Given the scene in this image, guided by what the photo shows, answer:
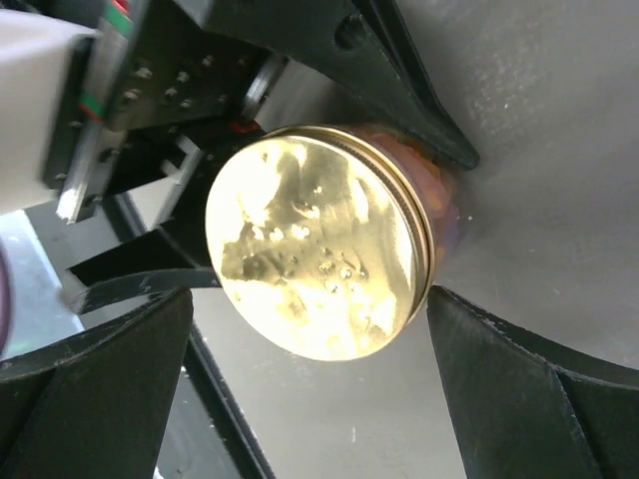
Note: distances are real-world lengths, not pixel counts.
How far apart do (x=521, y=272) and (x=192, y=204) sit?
0.14m

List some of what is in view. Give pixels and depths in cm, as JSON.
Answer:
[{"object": "arm housing", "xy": [110, 60], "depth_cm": 9.0}]

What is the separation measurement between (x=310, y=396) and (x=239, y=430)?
0.379 feet

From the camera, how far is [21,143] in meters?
0.10

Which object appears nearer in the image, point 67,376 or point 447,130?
point 67,376

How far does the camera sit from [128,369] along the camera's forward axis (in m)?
0.10

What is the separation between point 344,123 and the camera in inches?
7.23

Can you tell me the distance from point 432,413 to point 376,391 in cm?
3.2

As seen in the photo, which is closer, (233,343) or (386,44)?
(386,44)

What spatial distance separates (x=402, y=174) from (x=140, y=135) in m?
0.09

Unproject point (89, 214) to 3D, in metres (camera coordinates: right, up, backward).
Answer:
(-0.078, 0.010, -0.132)

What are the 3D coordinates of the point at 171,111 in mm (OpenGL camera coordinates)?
(-44, 39, -114)

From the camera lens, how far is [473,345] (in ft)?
0.35

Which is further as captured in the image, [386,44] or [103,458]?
[386,44]

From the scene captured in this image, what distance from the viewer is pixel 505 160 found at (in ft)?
0.50

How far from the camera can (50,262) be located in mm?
375

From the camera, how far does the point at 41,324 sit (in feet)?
1.35

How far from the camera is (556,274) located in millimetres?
155
